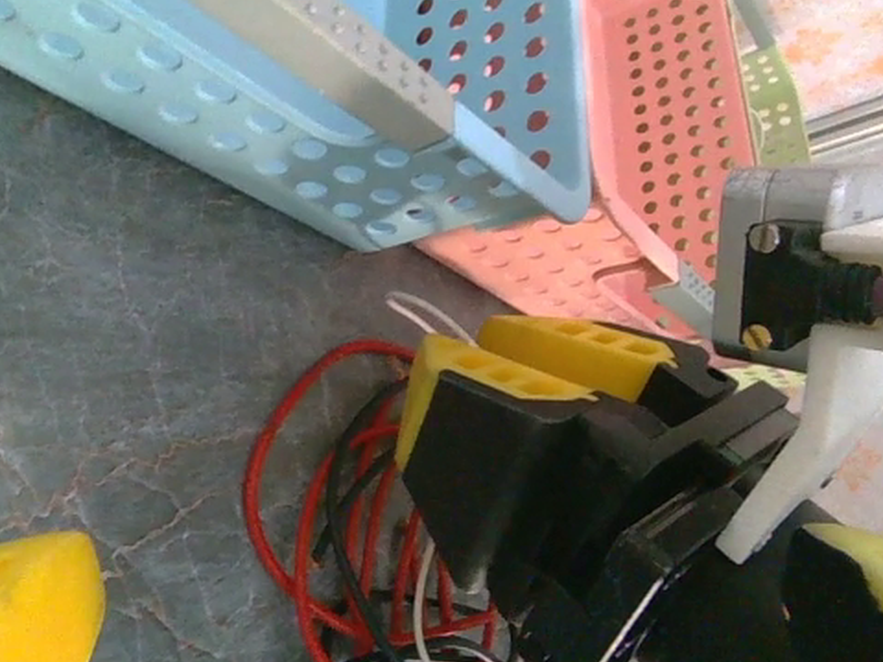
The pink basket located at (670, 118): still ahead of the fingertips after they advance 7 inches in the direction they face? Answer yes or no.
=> yes
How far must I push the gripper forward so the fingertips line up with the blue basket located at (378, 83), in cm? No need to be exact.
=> 8 centimetres
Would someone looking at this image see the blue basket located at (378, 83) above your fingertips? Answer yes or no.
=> yes
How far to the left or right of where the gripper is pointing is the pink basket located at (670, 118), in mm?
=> 144 millimetres to the right
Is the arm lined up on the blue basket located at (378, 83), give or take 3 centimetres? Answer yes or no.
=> no
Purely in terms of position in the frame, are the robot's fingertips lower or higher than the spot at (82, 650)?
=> higher
